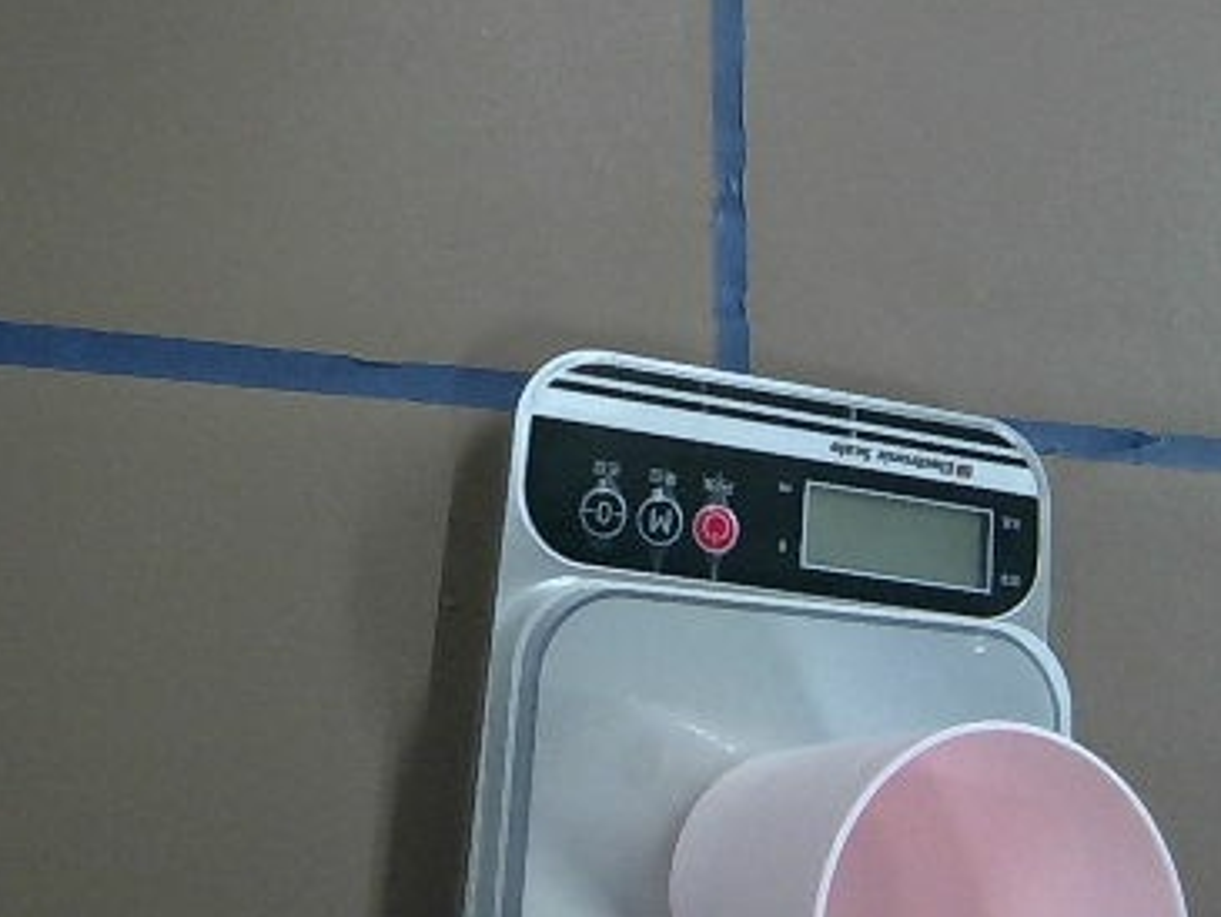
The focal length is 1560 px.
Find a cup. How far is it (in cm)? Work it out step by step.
Location: (958, 898)
Edge pixels: (674, 903), (1182, 903)
Size in pixels = 1182 - 674 = 508 px
Actual size ≈ 9.8 cm
Depth = focal length · actual size / size in pixels = 1560 · 9.8 / 508 = 30.1 cm
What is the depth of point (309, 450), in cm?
36.8
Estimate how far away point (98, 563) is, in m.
0.348
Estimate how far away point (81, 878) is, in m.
0.334
